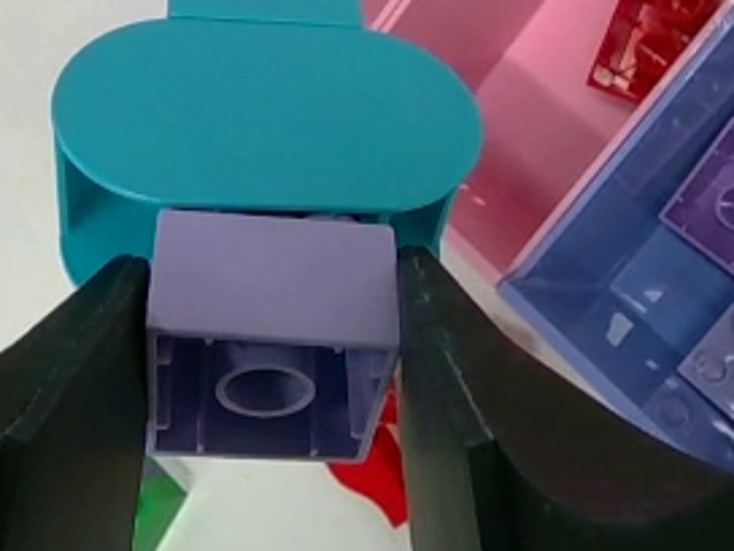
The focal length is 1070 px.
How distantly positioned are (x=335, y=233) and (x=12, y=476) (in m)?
0.074

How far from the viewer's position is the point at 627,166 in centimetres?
26.9

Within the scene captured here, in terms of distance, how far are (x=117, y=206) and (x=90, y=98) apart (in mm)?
17

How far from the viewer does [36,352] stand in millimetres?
105

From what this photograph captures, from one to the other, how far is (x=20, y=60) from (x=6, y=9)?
0.027 meters

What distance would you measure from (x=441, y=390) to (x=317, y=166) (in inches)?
2.39

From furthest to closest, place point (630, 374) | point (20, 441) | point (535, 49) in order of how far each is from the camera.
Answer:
point (535, 49)
point (630, 374)
point (20, 441)

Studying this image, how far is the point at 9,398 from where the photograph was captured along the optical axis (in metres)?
0.093

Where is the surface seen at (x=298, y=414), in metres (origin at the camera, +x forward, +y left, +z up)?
(0.157, 0.010, -0.020)

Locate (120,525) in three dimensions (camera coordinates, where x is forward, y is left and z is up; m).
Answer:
(0.116, 0.026, -0.026)

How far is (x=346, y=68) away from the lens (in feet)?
0.543

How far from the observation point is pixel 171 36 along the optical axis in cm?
16.5

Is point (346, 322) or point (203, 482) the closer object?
point (346, 322)

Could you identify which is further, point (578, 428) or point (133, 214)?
point (133, 214)

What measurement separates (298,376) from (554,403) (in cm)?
6.1

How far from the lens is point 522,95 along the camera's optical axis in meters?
0.343

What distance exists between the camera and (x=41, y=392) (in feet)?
0.309

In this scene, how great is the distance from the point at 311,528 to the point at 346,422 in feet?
0.765

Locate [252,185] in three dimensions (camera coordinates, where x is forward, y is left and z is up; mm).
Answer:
(148, 16, 13)

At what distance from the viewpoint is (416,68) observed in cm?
16.8

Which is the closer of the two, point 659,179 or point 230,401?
point 230,401

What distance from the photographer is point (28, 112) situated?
45.9cm

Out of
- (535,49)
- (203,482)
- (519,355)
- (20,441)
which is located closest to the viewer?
(20,441)
